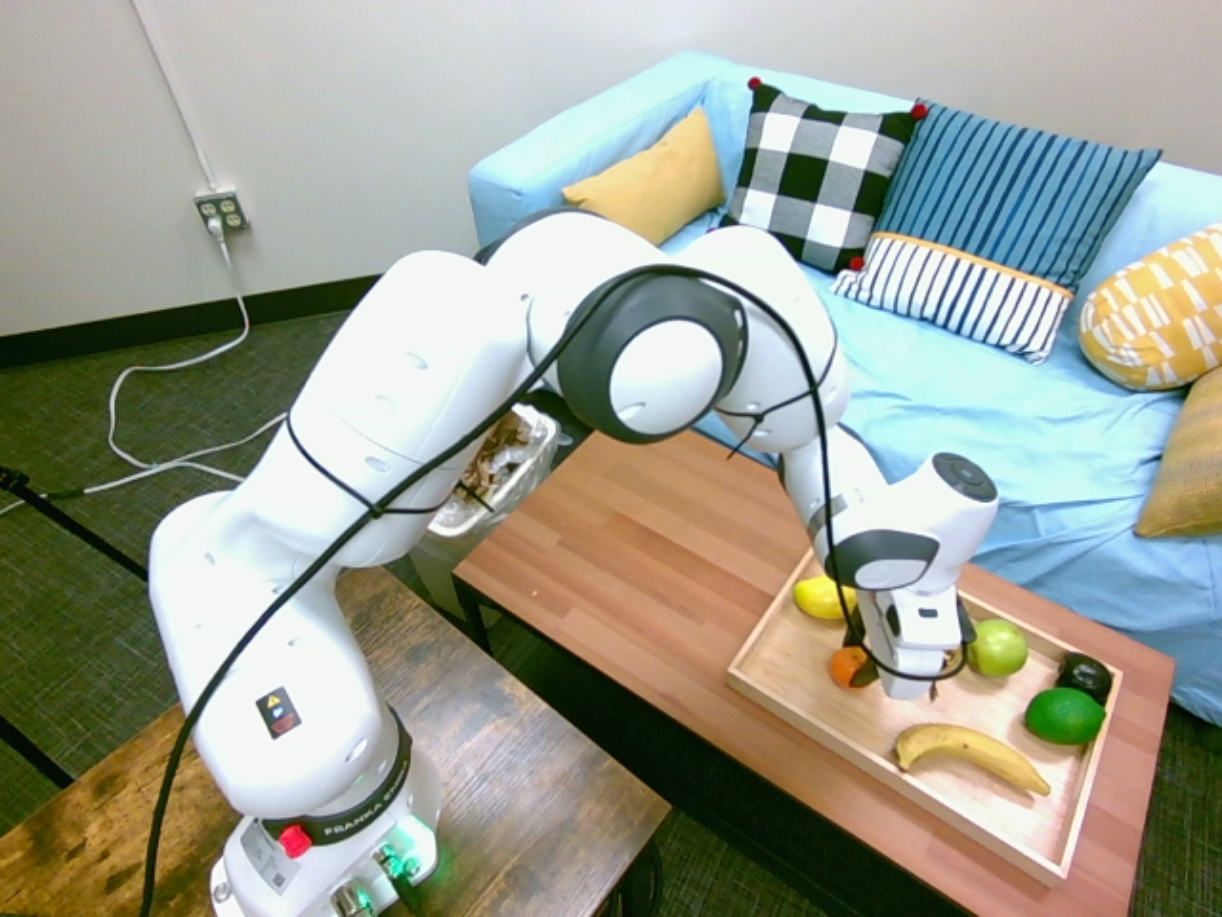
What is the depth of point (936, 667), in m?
0.815
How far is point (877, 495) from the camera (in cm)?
75.4
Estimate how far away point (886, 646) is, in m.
0.870
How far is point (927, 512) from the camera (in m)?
0.731
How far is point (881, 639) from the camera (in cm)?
88.5
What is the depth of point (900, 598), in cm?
81.3
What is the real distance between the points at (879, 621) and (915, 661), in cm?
8.7
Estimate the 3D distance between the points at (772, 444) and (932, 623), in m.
0.360
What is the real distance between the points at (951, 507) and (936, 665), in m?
0.194
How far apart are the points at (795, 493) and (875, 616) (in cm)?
21.1
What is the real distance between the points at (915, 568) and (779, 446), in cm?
26.3
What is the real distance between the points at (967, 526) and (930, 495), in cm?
4.9
